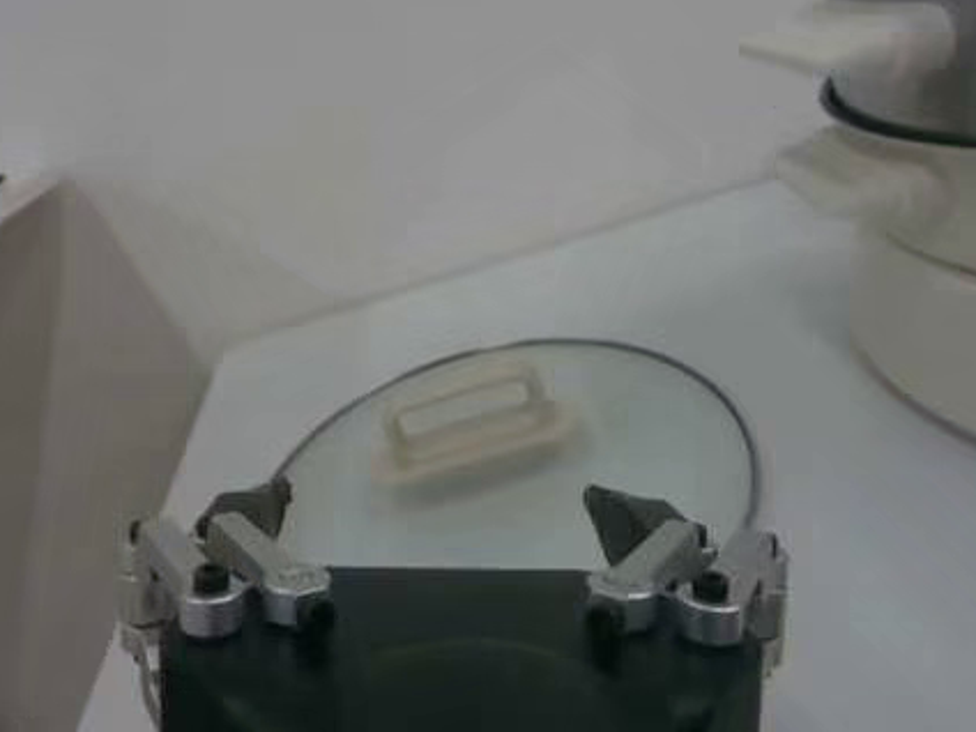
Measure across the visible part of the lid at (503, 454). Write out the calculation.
Actual span: about 27.6 cm
Endpoints: (293, 454), (753, 454)
Apparent span = 753 - 293 = 460 px
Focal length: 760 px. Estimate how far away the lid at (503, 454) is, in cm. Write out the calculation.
Distance from the camera = focal length * actual span / apparent span = 760 * 27.6 / 460 = 45.6 cm
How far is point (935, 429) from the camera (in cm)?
35.3
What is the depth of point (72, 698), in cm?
89.2
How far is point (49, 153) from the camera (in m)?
0.625
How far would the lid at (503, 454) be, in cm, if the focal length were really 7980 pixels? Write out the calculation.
Distance from the camera = focal length * actual span / apparent span = 7980 * 27.6 / 460 = 478.8 cm
